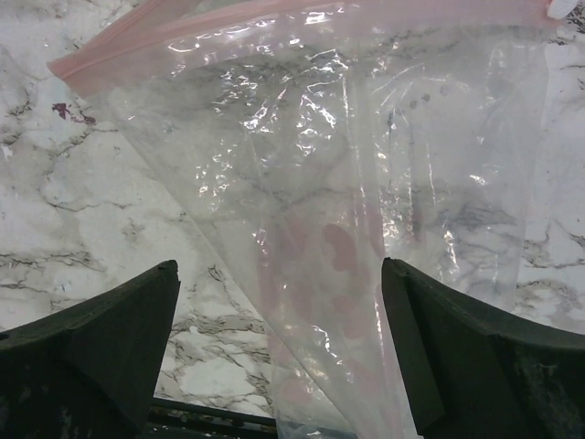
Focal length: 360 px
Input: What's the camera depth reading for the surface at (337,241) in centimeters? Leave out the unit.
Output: 24
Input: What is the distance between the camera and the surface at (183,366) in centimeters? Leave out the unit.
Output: 28
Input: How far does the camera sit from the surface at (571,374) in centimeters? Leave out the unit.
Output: 5
